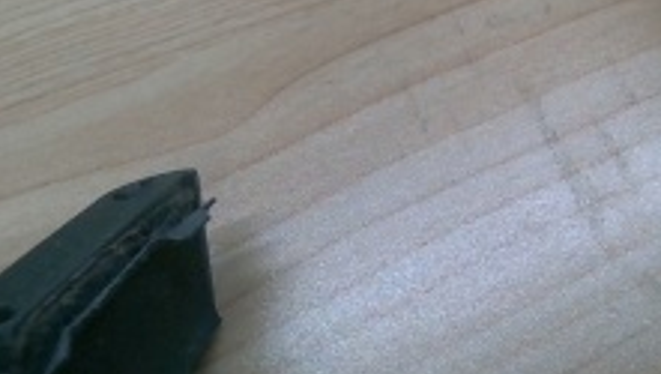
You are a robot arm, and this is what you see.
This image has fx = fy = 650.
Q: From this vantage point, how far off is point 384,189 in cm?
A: 10.7 cm
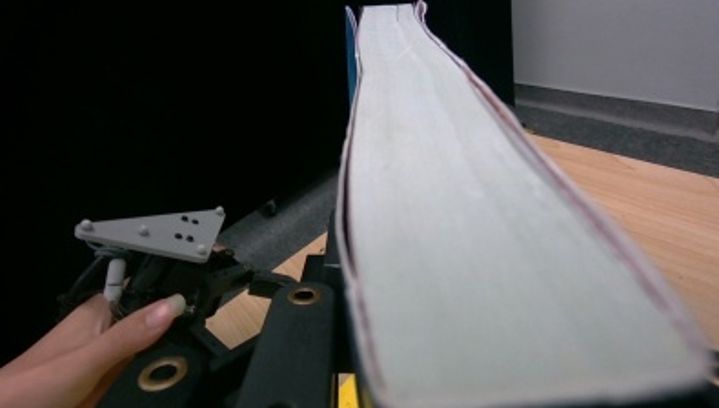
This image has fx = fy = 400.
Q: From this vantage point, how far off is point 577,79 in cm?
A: 146.1 cm
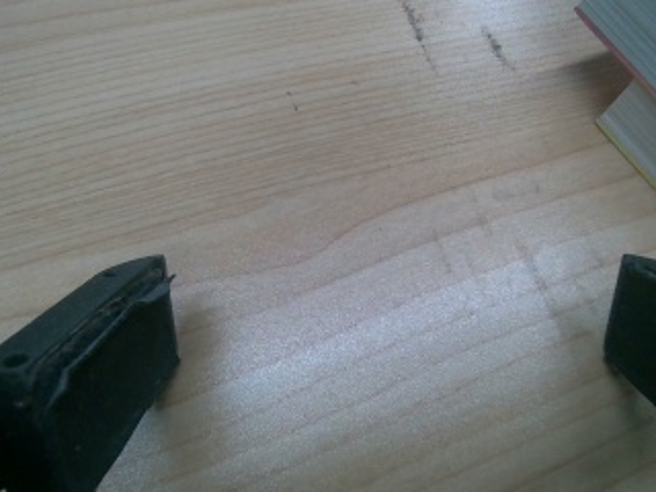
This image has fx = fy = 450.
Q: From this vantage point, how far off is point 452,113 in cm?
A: 12.3 cm
